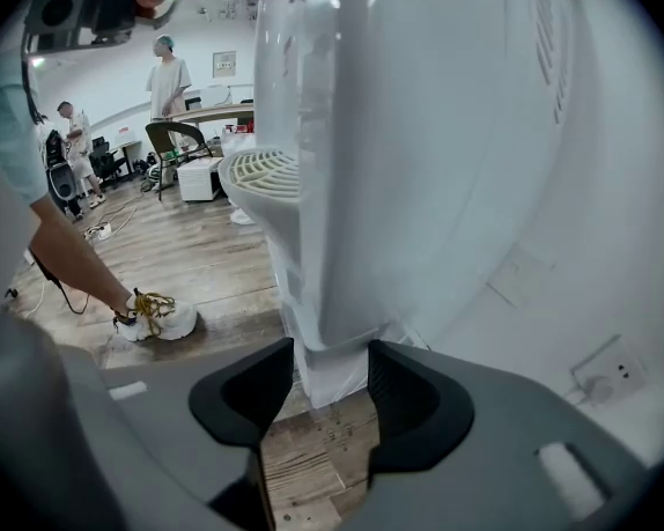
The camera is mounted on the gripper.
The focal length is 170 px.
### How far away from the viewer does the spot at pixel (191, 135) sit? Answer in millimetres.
Roughly 884 mm from the viewpoint.

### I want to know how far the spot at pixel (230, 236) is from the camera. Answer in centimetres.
78.8 cm or so.

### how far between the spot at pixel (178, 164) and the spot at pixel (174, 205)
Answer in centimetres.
I get 33.5 cm.

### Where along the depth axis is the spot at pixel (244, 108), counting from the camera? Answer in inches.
47.3 in, roughly.

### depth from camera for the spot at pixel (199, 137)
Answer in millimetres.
I'd say 941 mm.

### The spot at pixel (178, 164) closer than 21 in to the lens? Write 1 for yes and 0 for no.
0

